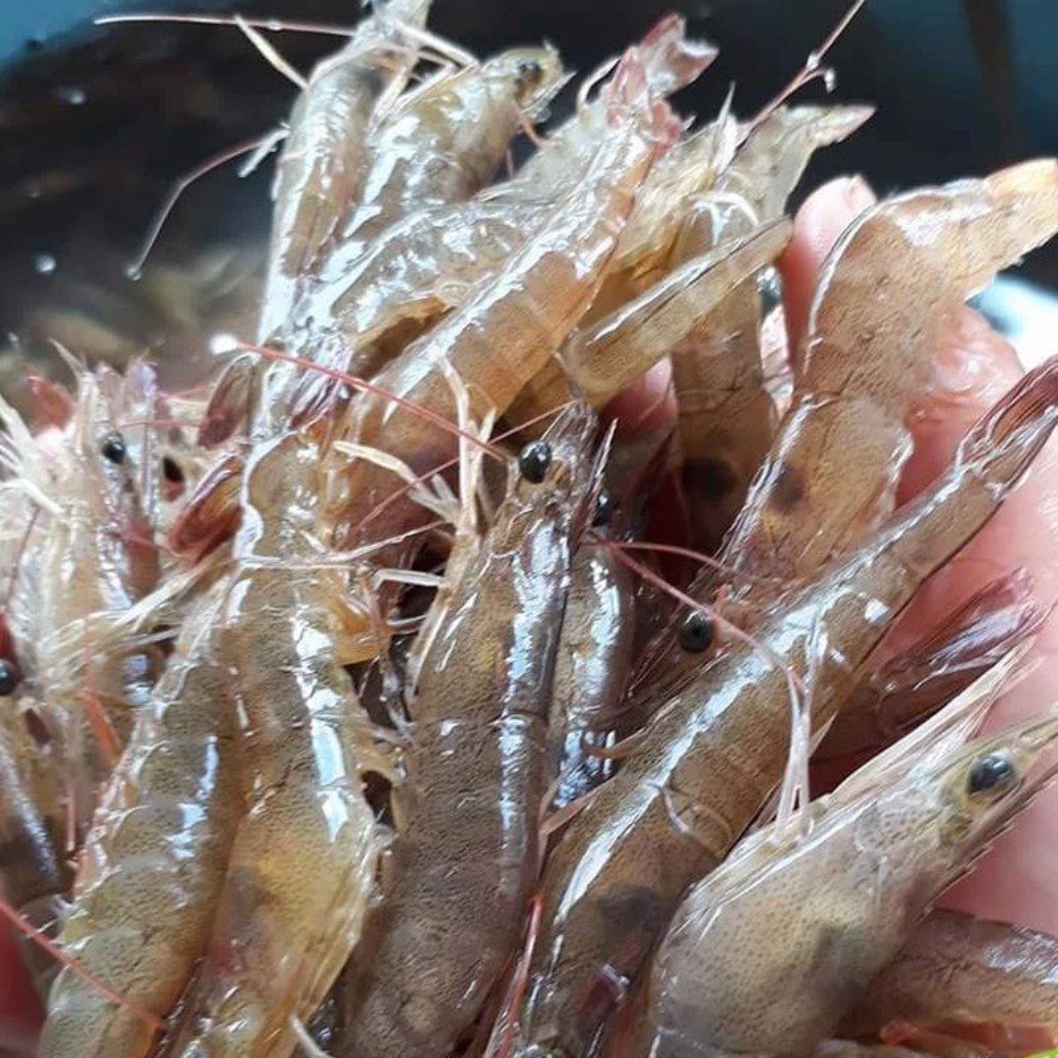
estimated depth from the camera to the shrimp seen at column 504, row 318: 0.300 metres
